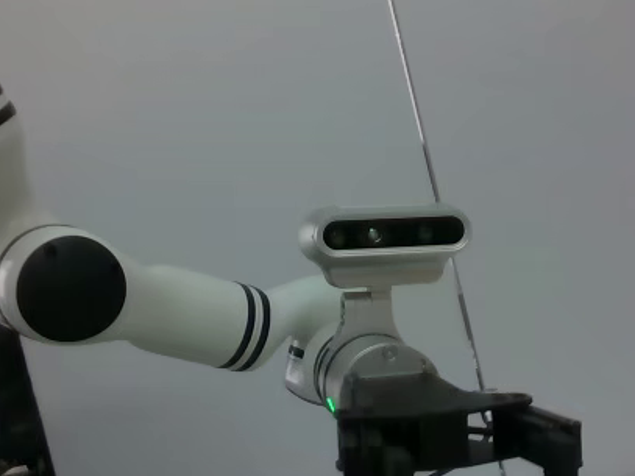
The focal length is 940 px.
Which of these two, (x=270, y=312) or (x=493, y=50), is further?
(x=493, y=50)

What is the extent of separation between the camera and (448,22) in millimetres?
826

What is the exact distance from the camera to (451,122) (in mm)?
830

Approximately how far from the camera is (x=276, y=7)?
2.694ft

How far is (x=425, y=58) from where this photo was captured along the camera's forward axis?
827 mm

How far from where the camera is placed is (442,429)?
1.497ft

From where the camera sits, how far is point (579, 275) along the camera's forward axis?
840 millimetres

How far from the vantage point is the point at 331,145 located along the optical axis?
82.8 centimetres

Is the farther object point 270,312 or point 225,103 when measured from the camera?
point 225,103

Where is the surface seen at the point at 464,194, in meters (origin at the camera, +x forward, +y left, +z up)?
(0.834, -0.130, 0.039)

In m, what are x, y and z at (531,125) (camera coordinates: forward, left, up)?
(0.832, -0.188, 0.099)

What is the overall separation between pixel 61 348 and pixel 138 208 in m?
0.14

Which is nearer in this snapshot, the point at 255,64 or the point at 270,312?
the point at 270,312

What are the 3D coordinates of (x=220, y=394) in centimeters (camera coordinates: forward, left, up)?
(84.4, 8.7, -14.0)

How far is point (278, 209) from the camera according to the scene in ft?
2.72

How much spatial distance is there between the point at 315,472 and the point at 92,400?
209mm

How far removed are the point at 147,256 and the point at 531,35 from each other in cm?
38.7

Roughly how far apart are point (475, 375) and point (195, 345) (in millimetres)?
348

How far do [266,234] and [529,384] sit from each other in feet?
0.90

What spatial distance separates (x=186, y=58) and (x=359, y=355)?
0.39 m

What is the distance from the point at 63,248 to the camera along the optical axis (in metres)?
0.50
